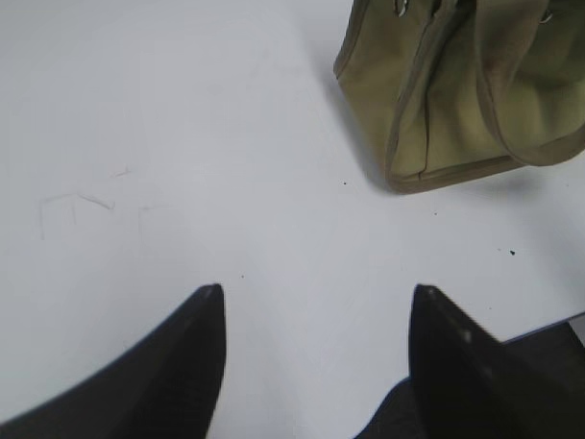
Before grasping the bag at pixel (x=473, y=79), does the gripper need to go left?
no
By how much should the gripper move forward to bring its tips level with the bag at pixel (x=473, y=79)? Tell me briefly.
Approx. 253 millimeters.
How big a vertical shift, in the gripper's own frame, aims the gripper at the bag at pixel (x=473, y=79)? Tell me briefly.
31 millimeters up in the wrist view.
